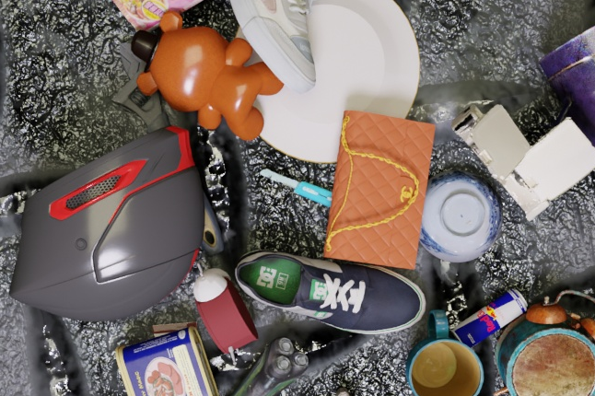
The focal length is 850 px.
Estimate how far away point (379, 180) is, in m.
0.96
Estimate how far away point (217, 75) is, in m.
0.93
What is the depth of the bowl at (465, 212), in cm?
101.9
